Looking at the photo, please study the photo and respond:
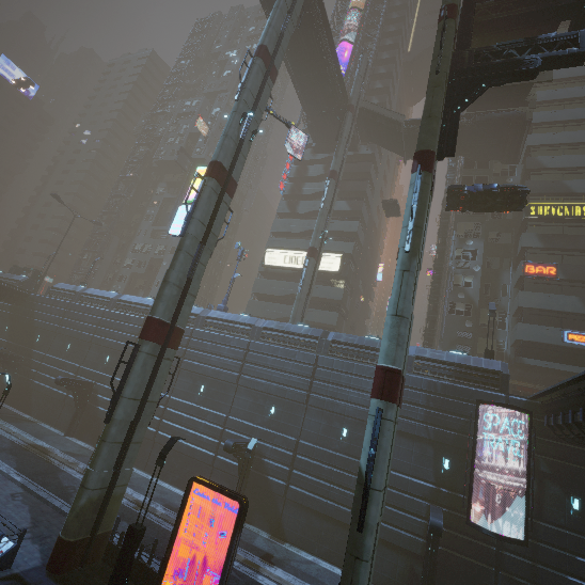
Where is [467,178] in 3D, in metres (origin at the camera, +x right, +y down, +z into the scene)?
(19.72, -12.95, 38.85)

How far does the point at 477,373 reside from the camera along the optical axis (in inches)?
871

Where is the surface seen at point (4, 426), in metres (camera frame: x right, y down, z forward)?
(-24.18, 11.19, 28.41)

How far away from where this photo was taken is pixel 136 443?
15549 millimetres

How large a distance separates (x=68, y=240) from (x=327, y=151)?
60499 millimetres

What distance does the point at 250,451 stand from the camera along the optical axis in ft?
66.5

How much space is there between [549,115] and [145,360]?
45.4 m

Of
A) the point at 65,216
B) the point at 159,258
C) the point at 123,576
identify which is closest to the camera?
the point at 123,576

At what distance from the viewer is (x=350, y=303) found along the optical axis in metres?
42.9

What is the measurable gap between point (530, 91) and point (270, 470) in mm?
36301

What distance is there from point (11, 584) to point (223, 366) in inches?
678

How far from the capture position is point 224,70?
221 feet

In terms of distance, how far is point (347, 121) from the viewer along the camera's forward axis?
3695 centimetres

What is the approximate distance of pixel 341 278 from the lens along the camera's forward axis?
41069mm

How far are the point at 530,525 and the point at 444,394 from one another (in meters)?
7.19

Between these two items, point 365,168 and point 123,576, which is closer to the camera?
point 123,576

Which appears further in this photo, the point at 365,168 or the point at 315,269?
the point at 365,168

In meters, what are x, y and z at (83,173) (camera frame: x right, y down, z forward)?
(-47.03, -26.86, 74.74)

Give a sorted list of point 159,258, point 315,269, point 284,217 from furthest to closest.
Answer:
point 159,258
point 284,217
point 315,269

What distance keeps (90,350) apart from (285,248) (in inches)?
976

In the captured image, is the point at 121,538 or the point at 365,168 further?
the point at 365,168

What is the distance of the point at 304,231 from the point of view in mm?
44564

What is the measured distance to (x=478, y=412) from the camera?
810 inches
